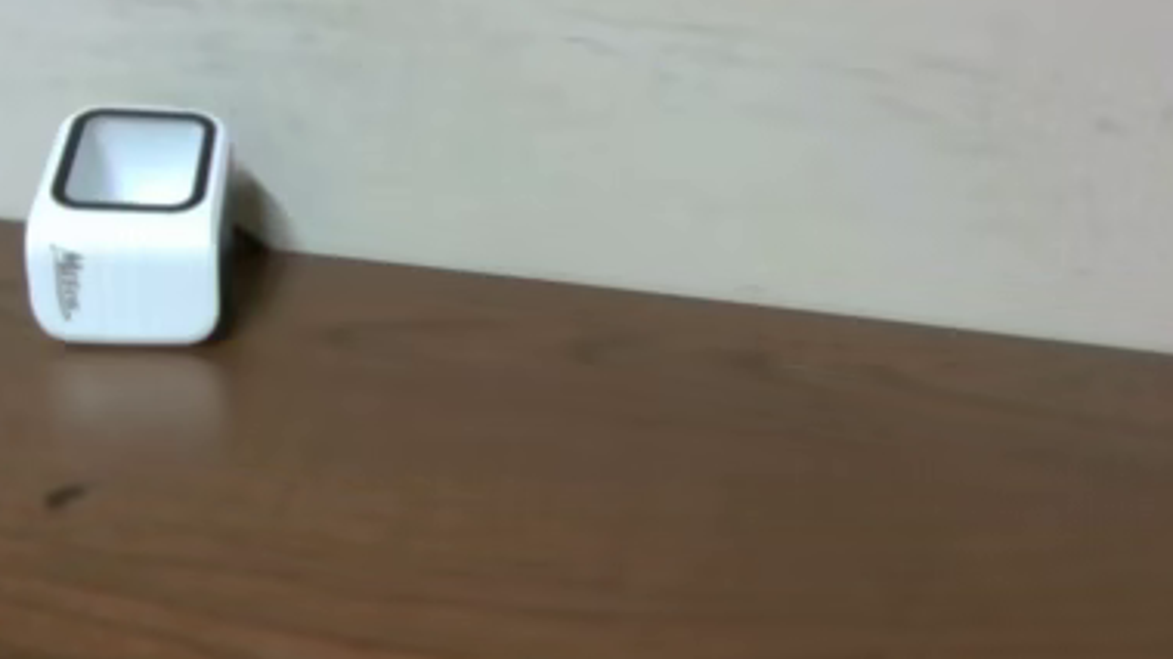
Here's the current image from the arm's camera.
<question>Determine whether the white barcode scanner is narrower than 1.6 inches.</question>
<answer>No</answer>
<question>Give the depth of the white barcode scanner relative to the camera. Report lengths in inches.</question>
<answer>About 18 inches</answer>
